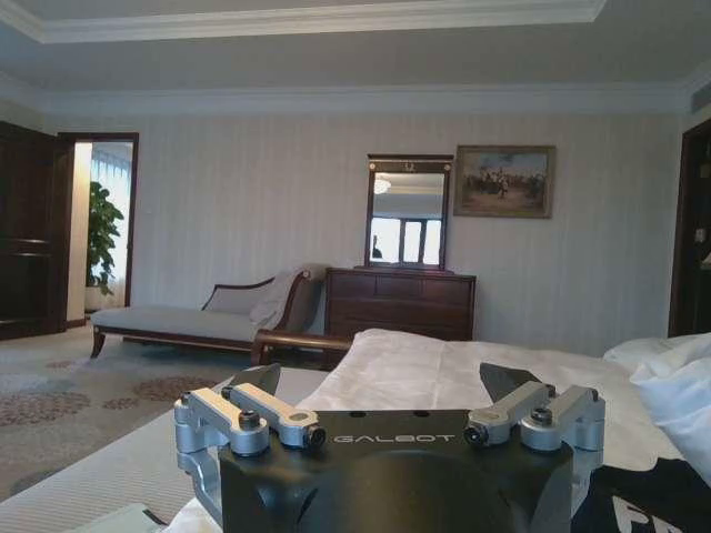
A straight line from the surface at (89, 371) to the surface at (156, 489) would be 9.0 ft long.
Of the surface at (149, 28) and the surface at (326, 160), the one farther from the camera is the surface at (326, 160).
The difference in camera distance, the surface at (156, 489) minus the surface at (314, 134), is -10.0 ft.
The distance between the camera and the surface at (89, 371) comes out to 10.2 ft.
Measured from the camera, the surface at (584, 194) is 11.6 ft away.
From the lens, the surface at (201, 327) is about 11.0 ft away.
